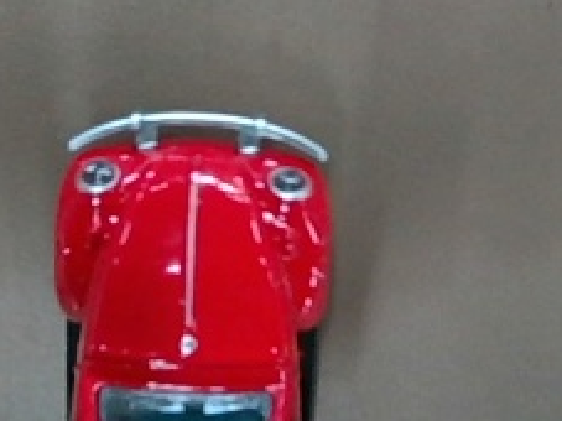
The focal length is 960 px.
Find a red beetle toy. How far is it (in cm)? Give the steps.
Location: (191, 214)
Edges: (69, 408), (302, 409)
Size in pixels = √((302 - 69)² + (409 - 408)²) = 233 px
Actual size ≈ 3.6 cm
Distance from the camera = focal length · actual size / size in pixels = 960 · 3.6 / 233 = 14.8 cm
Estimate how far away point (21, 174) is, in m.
0.17
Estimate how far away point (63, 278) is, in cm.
15.8
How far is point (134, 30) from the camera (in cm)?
17.0
